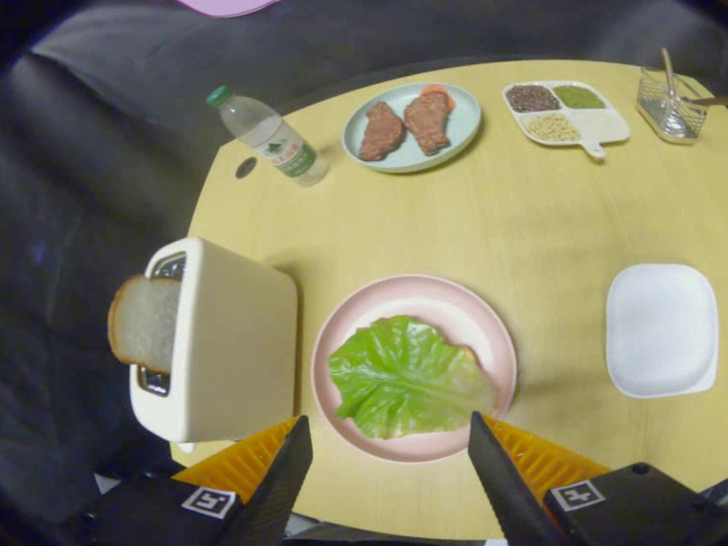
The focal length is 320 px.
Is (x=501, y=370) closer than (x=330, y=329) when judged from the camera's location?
Yes

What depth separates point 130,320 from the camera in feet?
0.753

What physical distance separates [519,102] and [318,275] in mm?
408

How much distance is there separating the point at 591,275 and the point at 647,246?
0.288ft

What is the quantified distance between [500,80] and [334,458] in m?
0.696

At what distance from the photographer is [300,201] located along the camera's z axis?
1.595 feet

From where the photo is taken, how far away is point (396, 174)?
16.65 inches

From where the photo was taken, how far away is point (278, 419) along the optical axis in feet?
1.057

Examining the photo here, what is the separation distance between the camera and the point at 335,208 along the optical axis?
1.468 ft

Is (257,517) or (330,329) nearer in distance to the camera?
(257,517)

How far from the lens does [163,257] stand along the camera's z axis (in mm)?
304

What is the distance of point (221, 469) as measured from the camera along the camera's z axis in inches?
3.33

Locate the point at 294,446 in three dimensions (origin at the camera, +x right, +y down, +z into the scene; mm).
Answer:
(-31, 80, 110)

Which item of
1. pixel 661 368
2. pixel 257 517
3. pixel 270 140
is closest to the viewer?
pixel 257 517

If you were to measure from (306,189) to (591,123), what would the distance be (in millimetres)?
441

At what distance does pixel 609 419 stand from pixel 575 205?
0.270m

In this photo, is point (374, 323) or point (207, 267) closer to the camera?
point (207, 267)

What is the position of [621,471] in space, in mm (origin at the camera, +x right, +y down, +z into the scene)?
(77, 68, 53)

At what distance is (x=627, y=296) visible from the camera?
0.237 metres

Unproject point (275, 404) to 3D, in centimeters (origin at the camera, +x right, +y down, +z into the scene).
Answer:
(-10.4, 16.8, 32.3)

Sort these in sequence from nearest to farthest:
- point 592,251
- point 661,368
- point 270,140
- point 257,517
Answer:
point 257,517 → point 661,368 → point 592,251 → point 270,140

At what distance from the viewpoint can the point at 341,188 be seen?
0.457 m

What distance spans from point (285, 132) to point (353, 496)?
0.539m
